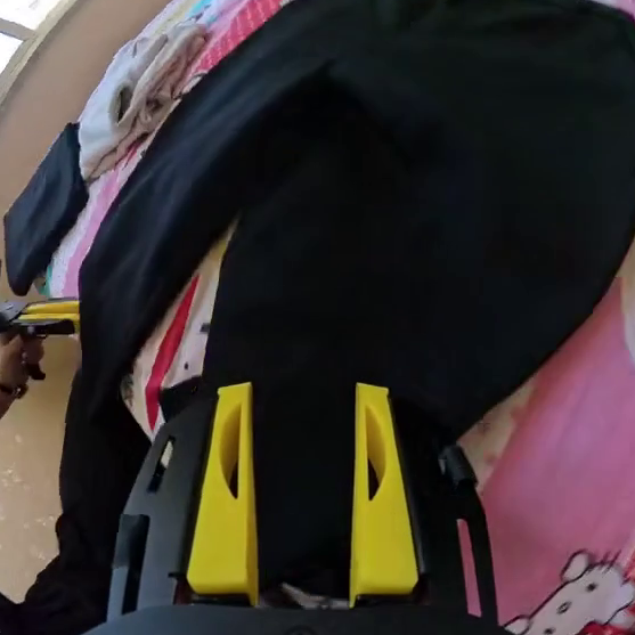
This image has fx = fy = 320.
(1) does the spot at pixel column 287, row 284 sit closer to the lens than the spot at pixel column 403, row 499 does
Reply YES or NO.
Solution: NO
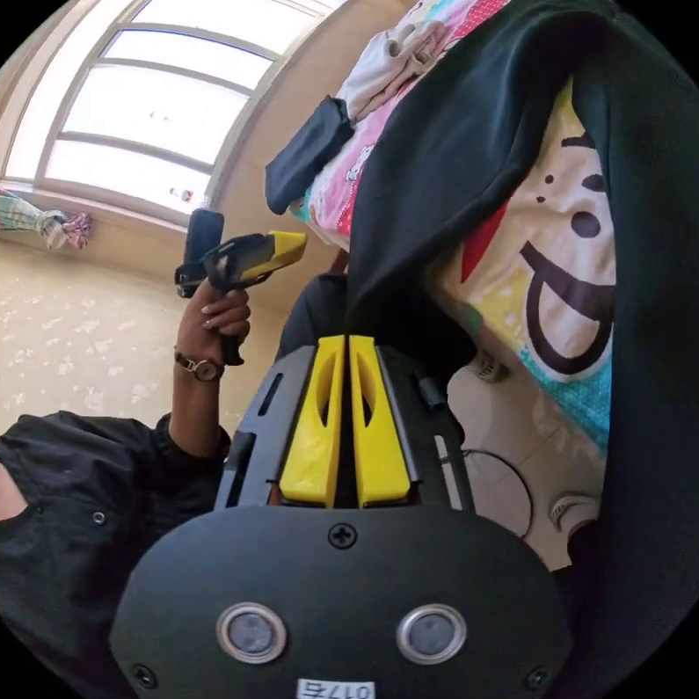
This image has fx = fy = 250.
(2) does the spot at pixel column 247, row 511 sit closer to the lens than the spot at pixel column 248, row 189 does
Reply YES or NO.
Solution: YES
